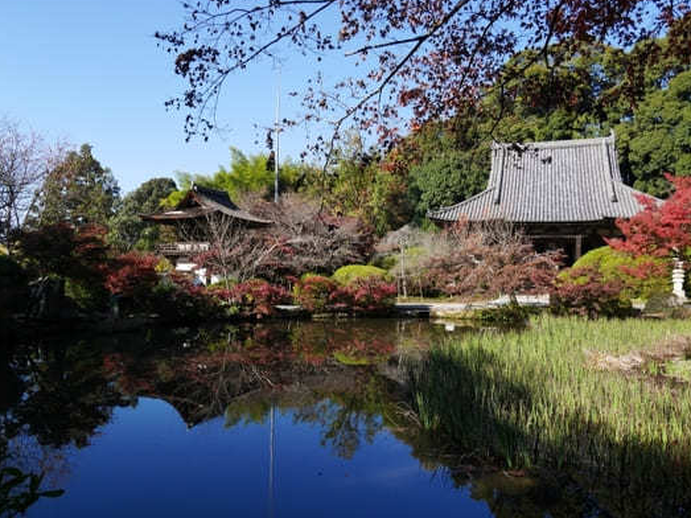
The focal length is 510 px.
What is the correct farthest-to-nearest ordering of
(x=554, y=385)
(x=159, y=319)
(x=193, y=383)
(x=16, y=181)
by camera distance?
1. (x=16, y=181)
2. (x=159, y=319)
3. (x=193, y=383)
4. (x=554, y=385)

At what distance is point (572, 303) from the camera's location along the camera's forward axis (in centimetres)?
1075

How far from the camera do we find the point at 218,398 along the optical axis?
16.6 ft

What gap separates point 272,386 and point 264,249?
9409mm

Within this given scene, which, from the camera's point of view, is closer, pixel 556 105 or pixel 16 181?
pixel 556 105

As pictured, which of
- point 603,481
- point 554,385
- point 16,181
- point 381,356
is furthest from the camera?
point 16,181

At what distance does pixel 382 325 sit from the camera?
11167 millimetres

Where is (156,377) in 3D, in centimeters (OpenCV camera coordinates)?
(-221, 138, 589)

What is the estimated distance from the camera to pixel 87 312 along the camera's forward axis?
9702 mm

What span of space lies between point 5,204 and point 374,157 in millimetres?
10593

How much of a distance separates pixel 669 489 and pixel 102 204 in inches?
956

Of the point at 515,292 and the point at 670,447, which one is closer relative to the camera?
the point at 670,447

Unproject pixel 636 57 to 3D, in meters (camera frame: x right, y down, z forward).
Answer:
(2.40, -1.67, 4.34)

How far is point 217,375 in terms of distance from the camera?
596 centimetres

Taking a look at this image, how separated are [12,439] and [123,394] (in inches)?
58.5

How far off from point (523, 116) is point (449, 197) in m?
6.82

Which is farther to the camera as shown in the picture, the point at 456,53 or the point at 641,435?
the point at 456,53

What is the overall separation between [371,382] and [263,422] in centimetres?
172

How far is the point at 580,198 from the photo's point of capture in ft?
57.2

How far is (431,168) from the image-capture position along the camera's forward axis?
2339 centimetres

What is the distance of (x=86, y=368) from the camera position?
20.5ft

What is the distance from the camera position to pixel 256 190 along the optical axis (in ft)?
83.0

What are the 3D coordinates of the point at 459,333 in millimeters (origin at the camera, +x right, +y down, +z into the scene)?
(2103, 1387, 9530)
